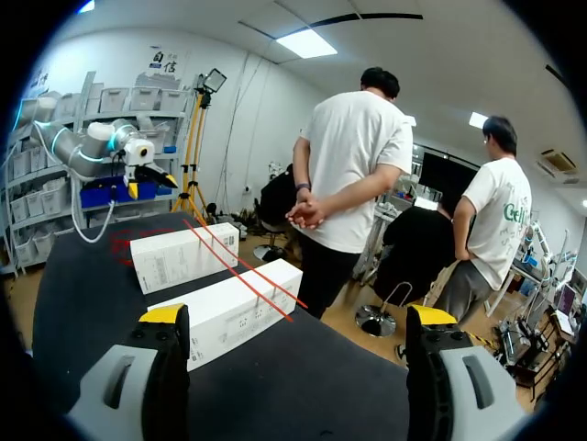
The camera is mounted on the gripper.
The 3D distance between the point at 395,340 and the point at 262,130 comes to 3196 millimetres.
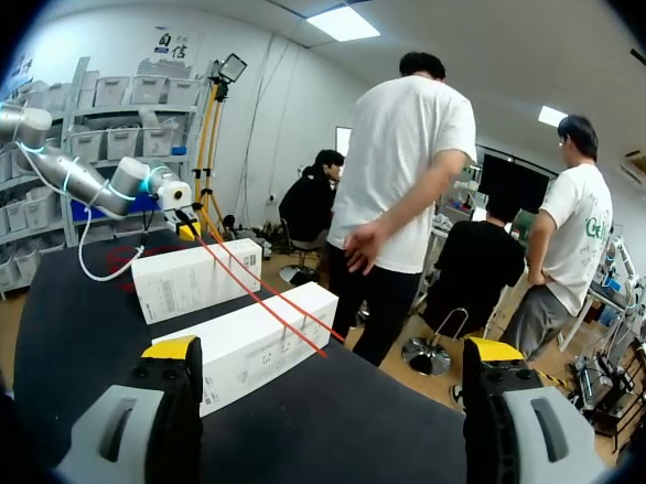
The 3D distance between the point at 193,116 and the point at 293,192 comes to 1267 millimetres.
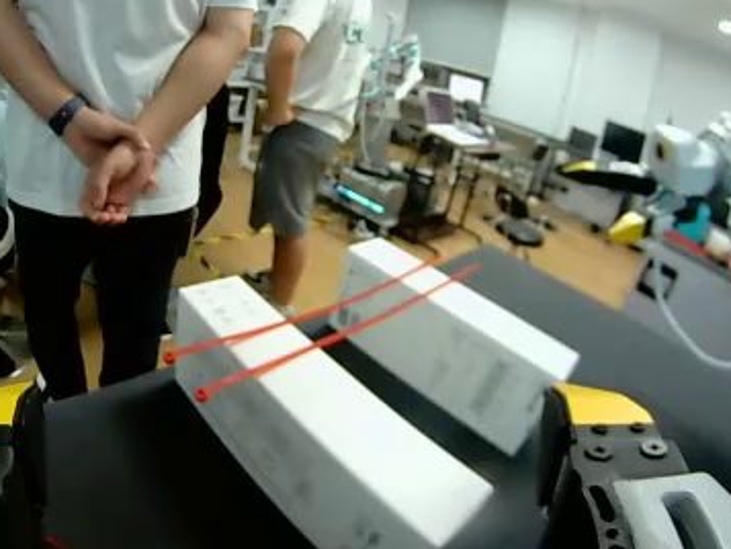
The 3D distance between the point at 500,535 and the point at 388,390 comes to 207 millimetres.
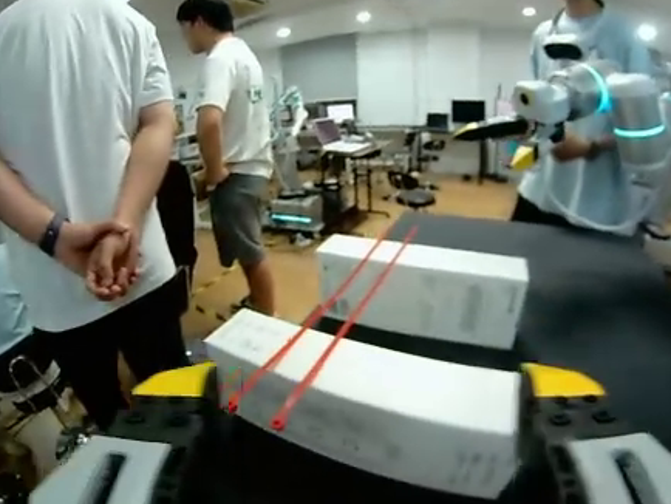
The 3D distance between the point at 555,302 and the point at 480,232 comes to 321 millimetres.
